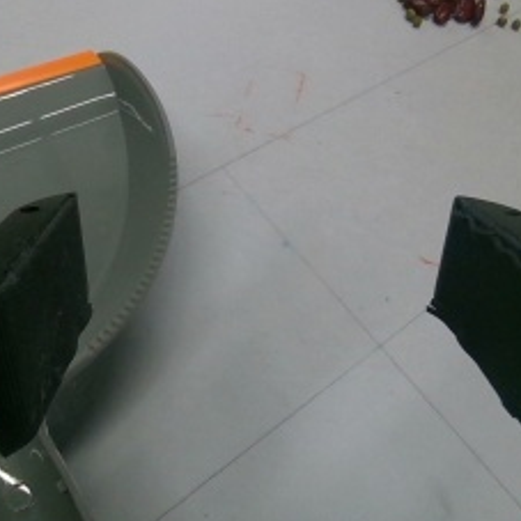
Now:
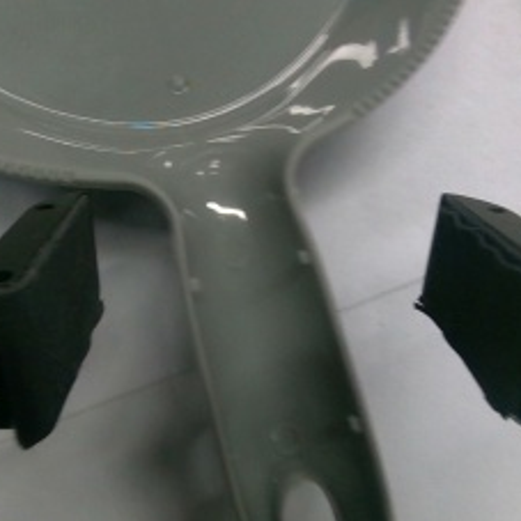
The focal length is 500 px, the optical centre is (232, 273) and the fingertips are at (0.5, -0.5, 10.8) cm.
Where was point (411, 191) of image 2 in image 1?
[207, 382]
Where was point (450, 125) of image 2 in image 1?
[227, 316]
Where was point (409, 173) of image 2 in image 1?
[201, 366]
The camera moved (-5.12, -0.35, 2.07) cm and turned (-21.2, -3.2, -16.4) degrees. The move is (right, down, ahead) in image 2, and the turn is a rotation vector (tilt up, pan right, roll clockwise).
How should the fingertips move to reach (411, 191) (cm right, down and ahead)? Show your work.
In image 1: (207, 382)
Lens distortion: small
With the camera's turn undone = (207, 382) rotated by (21.2, 3.2, 16.4) degrees = (232, 190)
Parallax in x = 232 - 411 = -179 px
Pixels from centre = 232 - 232 = 0 px
Depth = (focal length · move right - pixels from centre · move ahead) / parallax = (500 · (-5.12) - 0 · 2.07) / (-179) = (-2560 - 0) / (-179) = -2560 / (-179) = 14.3 cm
Right of the camera = (x - centre x) · depth / focal length = (411 - 232) · 14.3 / 500 = 5.1 cm
Down from the camera = (y - centre y) · depth / focal length = (191 - 273) · 14.3 / 500 = -2.3 cm
From the fingertips = (right, down, depth) - fingertips = (5.1, -2.3, 14.3) - (0.5, -0.5, 10.8) = (4.6, -1.8, 3.5) cm
Between the fingers? no
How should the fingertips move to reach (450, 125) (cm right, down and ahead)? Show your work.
In image 1: (227, 316)
Lens distortion: small
With the camera's turn undone = (227, 316) rotated by (21.2, 3.2, 16.4) degrees = (270, 130)
Parallax in x = 270 - 450 = -180 px
Pixels from centre = 270 - 232 = 38 px
Depth = (focal length · move right - pixels from centre · move ahead) / parallax = (500 · (-5.12) - 38 · 2.07) / (-180) = (-2560 - 78.66) / (-180) = -2638.66 / (-180) = 14.7 cm
Right of the camera = (x - centre x) · depth / focal length = (450 - 232) · 14.7 / 500 = 6.4 cm
Down from the camera = (y - centre y) · depth / focal length = (125 - 273) · 14.7 / 500 = -4.4 cm
From the fingertips = (right, down, depth) - fingertips = (6.4, -4.4, 14.7) - (0.5, -0.5, 10.8) = (5.9, -3.9, 3.9) cm
Between the fingers? no
